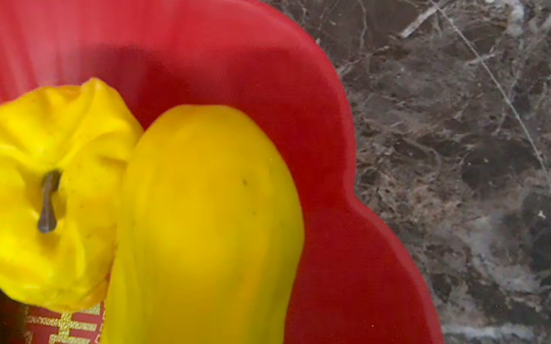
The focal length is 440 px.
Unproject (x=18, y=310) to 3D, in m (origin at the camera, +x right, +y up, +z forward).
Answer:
(-0.098, -0.050, 0.160)

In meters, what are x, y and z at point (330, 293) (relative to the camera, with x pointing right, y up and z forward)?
(0.015, -0.035, 0.151)

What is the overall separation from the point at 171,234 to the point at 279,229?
23mm

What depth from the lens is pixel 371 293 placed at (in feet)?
0.468

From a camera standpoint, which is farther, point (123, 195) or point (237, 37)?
point (237, 37)

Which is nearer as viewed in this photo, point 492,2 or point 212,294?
point 212,294

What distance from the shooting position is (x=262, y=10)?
14.6cm

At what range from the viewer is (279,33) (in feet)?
0.481

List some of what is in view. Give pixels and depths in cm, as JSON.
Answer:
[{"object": "long yellow fruit", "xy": [207, 216], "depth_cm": 9.0}]

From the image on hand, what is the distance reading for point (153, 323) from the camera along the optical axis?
3.36 inches

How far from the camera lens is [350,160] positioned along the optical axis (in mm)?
141

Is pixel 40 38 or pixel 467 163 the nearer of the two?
pixel 40 38

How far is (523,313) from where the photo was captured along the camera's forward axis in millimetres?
196

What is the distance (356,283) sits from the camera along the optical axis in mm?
145

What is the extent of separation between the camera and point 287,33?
0.146 m

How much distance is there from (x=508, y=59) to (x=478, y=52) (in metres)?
0.013

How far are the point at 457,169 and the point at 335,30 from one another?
0.074 metres

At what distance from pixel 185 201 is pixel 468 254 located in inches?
5.56
